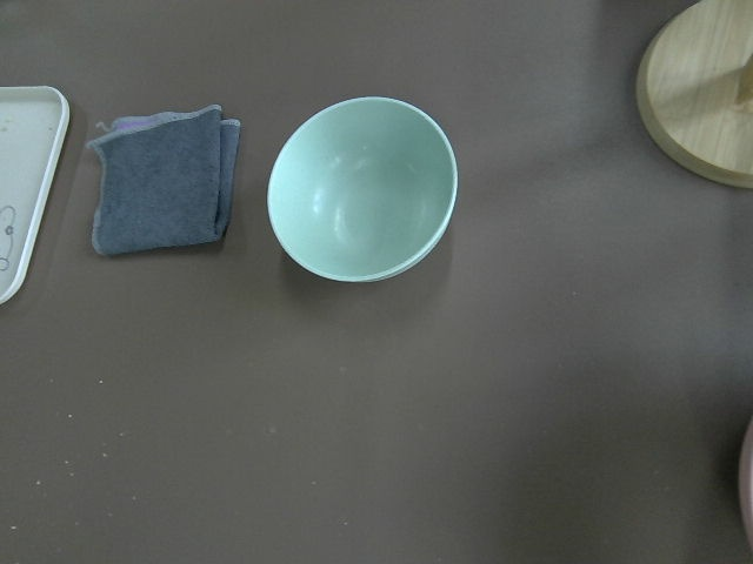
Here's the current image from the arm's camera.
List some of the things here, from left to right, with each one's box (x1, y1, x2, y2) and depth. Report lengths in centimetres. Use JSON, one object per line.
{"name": "white tray", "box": [0, 86, 69, 303], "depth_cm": 53.9}
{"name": "gray folded cloth", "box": [87, 105, 240, 255], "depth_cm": 47.5}
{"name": "mint green bowl", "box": [268, 98, 458, 282], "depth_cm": 41.9}
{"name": "round wooden stand", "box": [637, 0, 753, 188], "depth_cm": 37.0}

